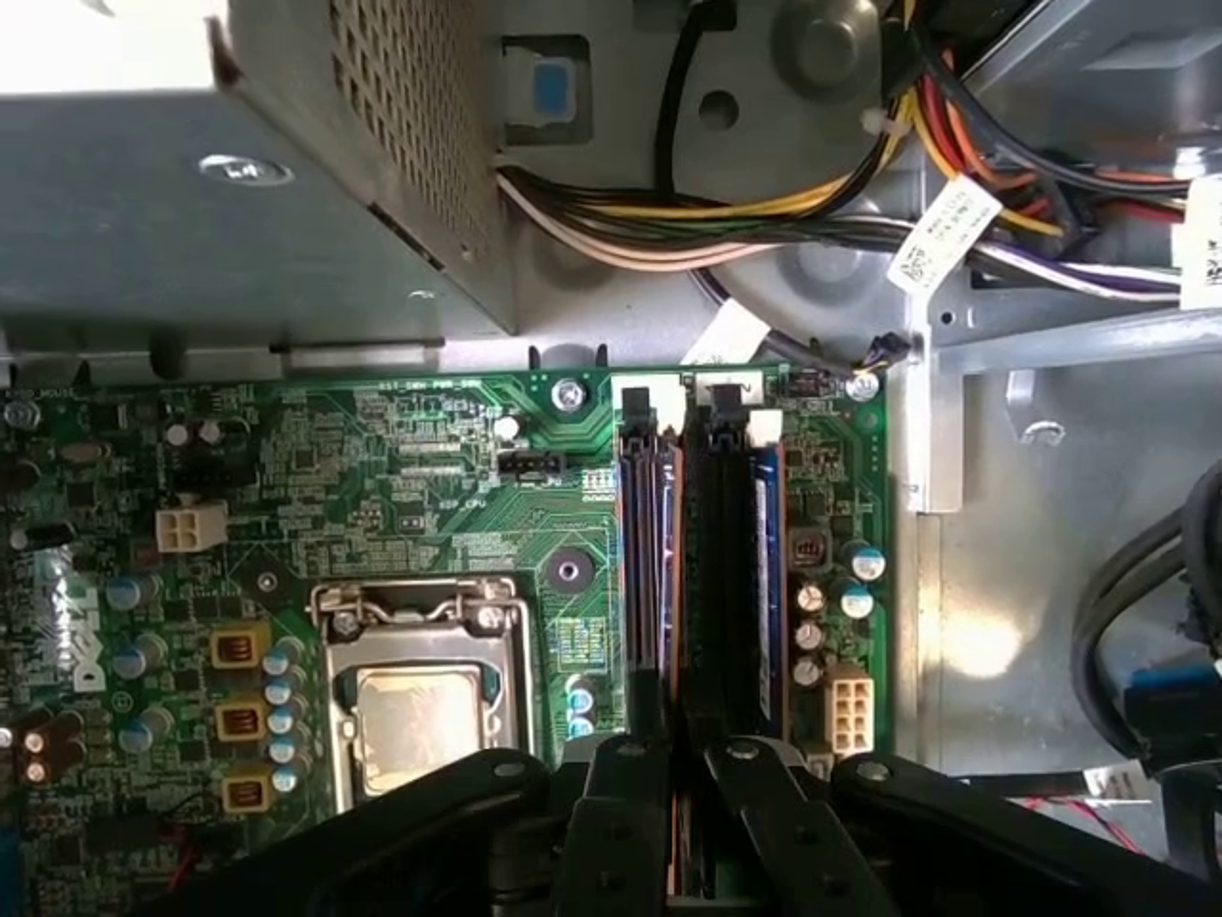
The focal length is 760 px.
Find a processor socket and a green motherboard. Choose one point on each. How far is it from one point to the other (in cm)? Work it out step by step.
Processor socket: pixel (426, 654), depth ~ 18.4 cm
Green motherboard: pixel (214, 539), depth ~ 18.0 cm
Difference in the image plane ~ 5.8 cm
Depth difference = 18.4 - 18.0 = 0.4 cm
Distance = sqrt(difference in the image plane**2 + depth difference**2) = sqrt(5.8**2 + 0.4**2) = 5.8 cm
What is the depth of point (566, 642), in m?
0.189
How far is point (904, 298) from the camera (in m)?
0.194
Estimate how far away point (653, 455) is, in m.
0.173
